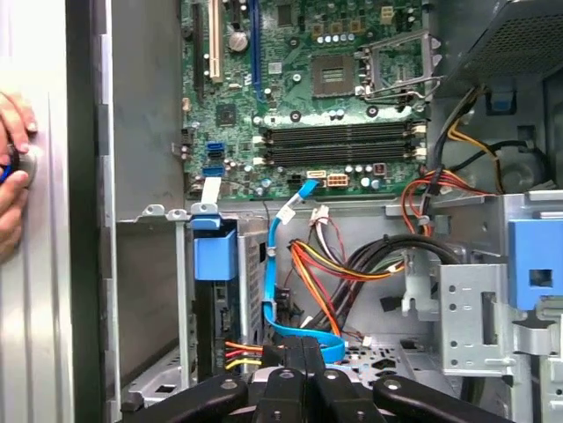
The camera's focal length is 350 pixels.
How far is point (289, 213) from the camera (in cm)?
29.7
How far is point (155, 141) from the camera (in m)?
0.318
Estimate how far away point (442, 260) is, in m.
0.255
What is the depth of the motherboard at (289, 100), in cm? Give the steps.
Physical span: about 24.2 cm
Edges: (183, 100), (426, 100)
Span in the image = 426 - 183 = 243 px
Distance = focal length * physical span / span in the image = 350 * 24.2 / 243 = 34.9 cm
